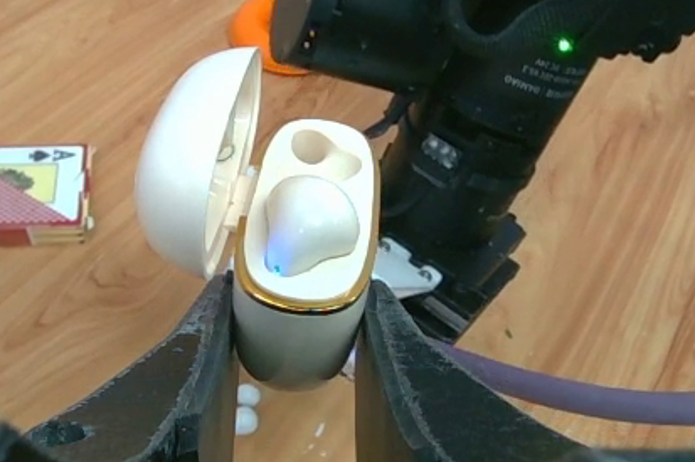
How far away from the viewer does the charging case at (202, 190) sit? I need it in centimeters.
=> 10.4
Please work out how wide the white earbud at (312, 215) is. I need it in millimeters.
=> 14
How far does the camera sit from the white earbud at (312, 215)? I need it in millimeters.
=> 111
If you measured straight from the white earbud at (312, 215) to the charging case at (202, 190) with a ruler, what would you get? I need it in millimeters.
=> 18
